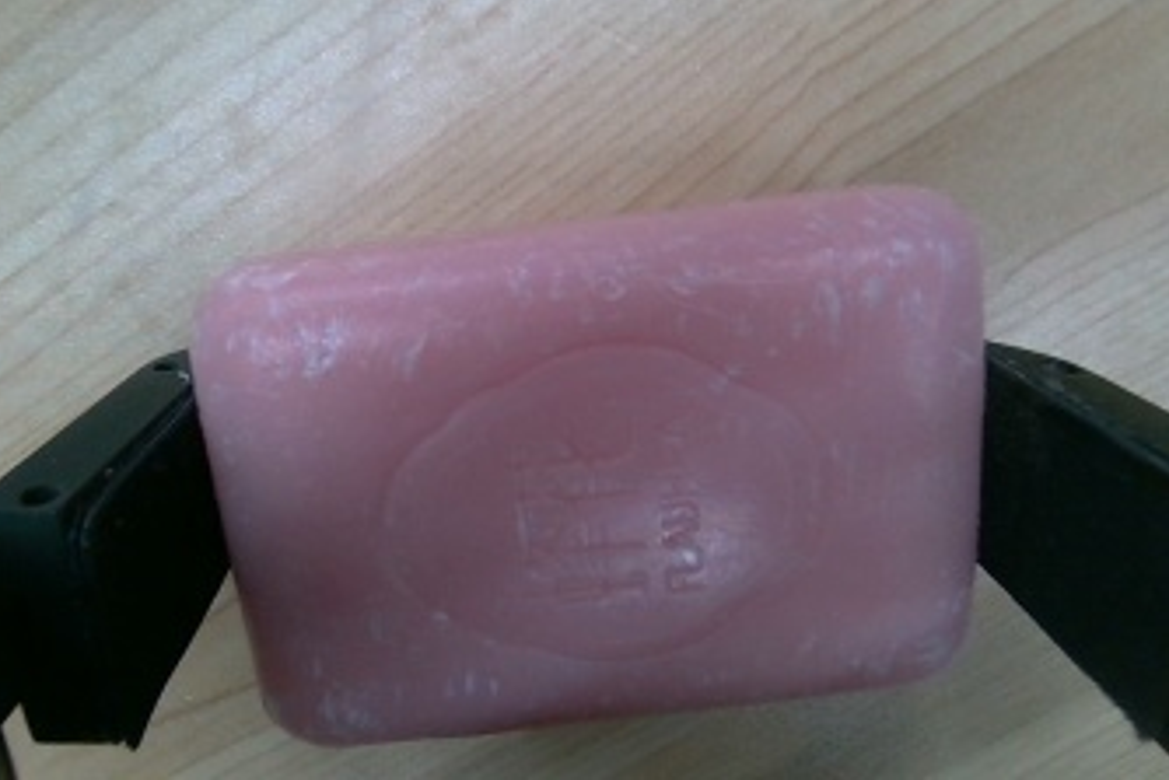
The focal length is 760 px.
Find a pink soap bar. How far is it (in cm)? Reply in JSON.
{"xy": [596, 438], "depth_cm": 6.3}
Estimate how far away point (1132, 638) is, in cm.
6.2
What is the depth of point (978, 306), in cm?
6.4
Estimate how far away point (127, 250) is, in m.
0.10
